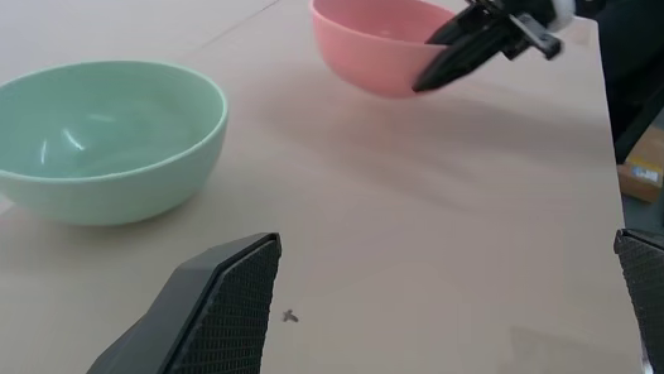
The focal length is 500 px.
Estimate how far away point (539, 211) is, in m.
0.33
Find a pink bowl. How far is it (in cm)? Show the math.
Position in the image: (374, 51)
Edges: (315, 24), (434, 57)
Size in pixels = √((434 − 315)² + (57 − 24)²) = 123 px
True size ≈ 9.2 cm
Depth = focal length × true size ÷ size in pixels = 500 × 9.2 ÷ 123 = 37.4 cm
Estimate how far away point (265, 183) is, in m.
0.32
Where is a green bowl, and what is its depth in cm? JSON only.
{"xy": [110, 142], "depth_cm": 32.7}
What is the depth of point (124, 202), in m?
0.25
